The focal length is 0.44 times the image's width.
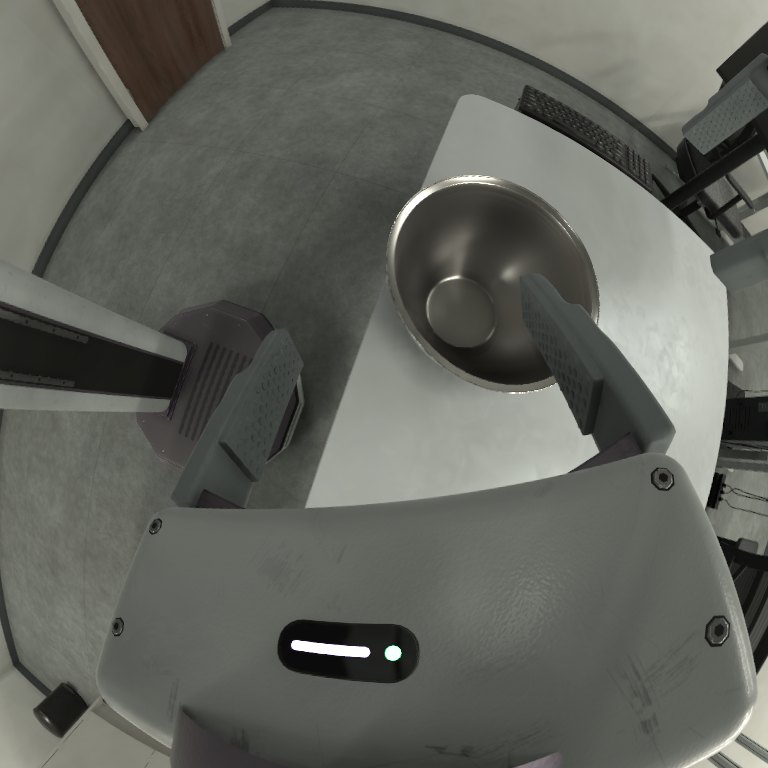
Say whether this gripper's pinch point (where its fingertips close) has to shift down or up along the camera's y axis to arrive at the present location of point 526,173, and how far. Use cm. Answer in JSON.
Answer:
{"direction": "up", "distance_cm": 29.1}

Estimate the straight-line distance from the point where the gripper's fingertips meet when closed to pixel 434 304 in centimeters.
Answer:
24.0

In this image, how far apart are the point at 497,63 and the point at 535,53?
0.335m

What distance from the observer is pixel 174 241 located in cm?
108.4

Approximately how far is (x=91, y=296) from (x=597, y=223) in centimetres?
173.2

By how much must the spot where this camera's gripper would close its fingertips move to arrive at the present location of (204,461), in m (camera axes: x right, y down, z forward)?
(-0.062, 0.050, -0.056)

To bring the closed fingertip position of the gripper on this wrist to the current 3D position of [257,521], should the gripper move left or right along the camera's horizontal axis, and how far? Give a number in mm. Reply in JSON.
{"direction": "left", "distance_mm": 30}

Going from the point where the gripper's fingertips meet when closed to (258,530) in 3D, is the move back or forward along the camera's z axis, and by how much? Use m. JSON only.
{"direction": "back", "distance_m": 0.093}

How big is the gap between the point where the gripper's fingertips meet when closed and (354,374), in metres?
0.218

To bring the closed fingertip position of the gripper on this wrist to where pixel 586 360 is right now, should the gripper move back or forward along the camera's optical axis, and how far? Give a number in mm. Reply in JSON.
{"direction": "back", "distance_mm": 66}

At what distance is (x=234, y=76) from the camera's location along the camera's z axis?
46.34 inches

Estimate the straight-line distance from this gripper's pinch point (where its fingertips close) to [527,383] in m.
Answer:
0.152

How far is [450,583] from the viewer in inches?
1.44

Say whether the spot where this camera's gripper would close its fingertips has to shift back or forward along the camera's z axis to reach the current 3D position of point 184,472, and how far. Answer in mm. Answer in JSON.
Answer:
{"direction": "back", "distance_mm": 57}

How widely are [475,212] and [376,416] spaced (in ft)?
0.786

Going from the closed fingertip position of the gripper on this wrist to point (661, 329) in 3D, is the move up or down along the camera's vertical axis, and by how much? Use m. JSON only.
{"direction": "up", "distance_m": 0.061}

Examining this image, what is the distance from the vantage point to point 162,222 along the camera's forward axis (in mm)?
1084

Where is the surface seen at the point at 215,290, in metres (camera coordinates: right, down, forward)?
(-0.617, -0.342, 1.086)

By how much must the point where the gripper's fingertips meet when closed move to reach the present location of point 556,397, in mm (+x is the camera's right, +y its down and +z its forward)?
(206, 44, 234)

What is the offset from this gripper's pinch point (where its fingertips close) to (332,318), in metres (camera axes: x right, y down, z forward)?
(-0.184, -0.196, 0.973)
